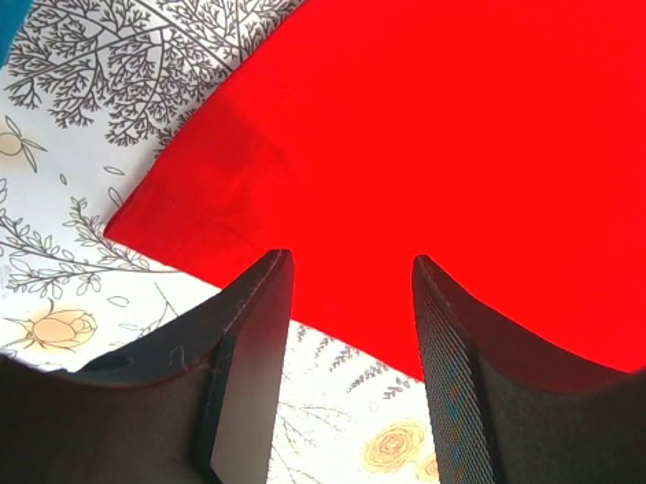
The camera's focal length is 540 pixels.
**Question:** On which side of the red cloth @ (538, 92) does the gripper appear in the picture, right or left?
**Answer:** left

**Question:** Would advancing the gripper 1.8in along its pointing direction carry the fingertips beyond the point level with the red cloth @ (538, 92)?
**Answer:** nope

